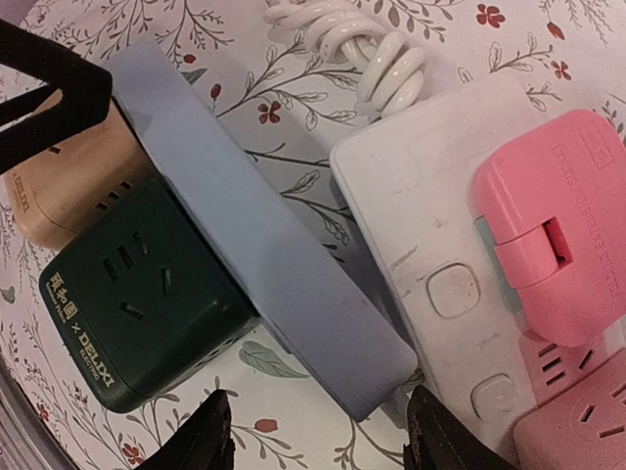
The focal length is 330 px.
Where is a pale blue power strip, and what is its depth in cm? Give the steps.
Position in the image: (309, 304)
Edges: (218, 255), (282, 201)
Apparent size = √((282 - 218)² + (255 - 201)²) = 84 px
Actual size ≈ 2.5 cm
Distance = focal length · actual size / apparent size = 330 · 2.5 / 84 = 9.8 cm
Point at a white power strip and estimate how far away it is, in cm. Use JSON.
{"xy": [403, 170], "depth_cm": 10.2}
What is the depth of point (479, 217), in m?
0.097
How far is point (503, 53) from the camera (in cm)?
12.7
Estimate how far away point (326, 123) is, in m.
0.140
